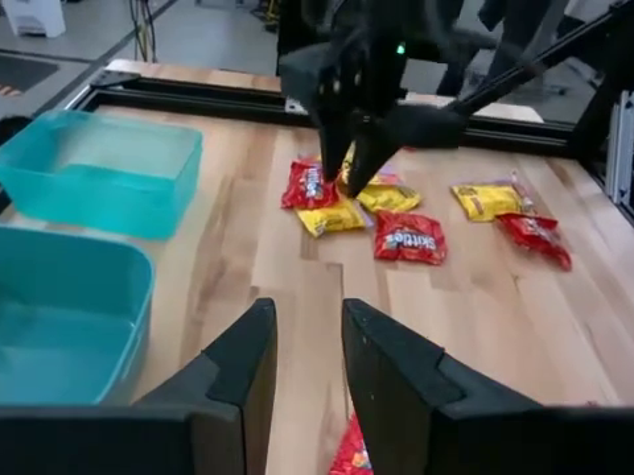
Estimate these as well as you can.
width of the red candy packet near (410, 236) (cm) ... 7
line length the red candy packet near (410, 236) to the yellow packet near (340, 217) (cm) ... 8
